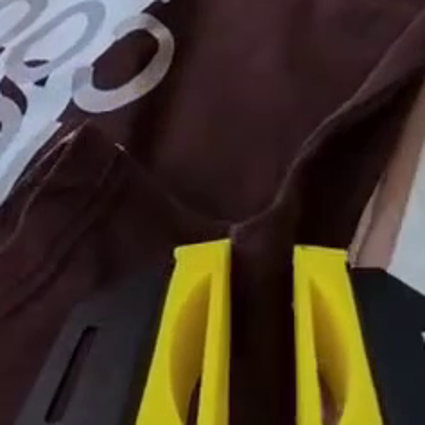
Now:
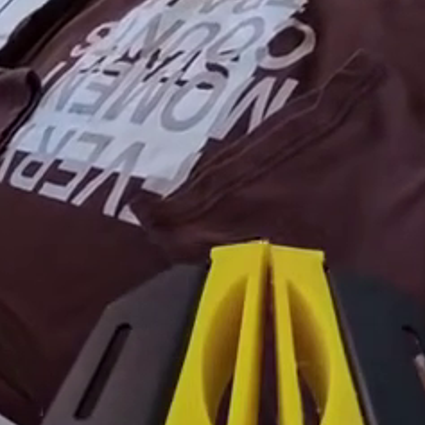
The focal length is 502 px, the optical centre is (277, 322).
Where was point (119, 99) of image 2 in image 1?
out of view
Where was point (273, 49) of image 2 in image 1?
[100, 72]
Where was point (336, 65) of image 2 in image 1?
[194, 117]
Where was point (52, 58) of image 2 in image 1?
out of view
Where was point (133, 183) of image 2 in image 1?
out of view
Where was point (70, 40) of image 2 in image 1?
out of view
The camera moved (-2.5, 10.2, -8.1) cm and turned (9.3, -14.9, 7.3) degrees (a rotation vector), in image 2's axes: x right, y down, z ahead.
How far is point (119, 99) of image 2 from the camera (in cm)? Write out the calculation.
In image 1: out of view, so can't triangulate
Depth by eye ≈ 28.0 cm
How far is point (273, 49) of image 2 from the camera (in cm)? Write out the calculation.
In image 1: (100, 72)
Lens distortion: too large to triangulate
Depth by eye ≈ 26.4 cm
